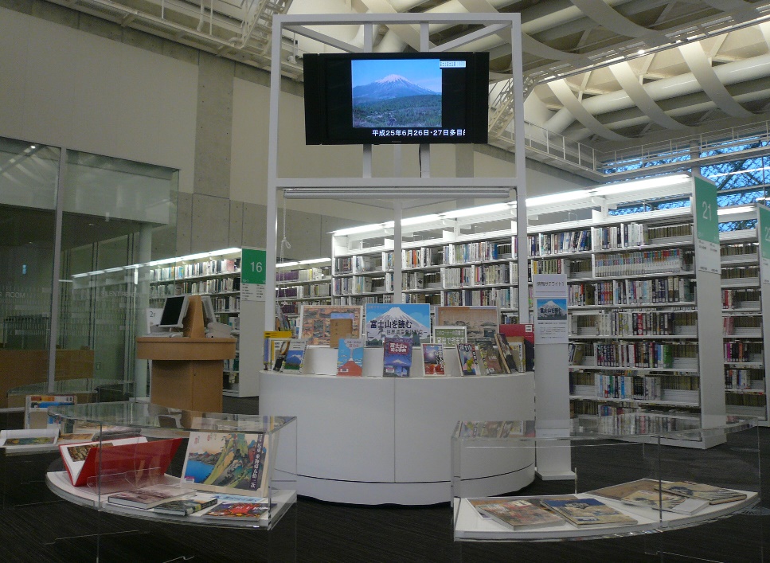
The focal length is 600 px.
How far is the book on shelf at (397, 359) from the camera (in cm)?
403.5
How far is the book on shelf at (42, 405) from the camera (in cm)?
398.4
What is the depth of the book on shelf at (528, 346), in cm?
466.0
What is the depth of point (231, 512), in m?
2.19
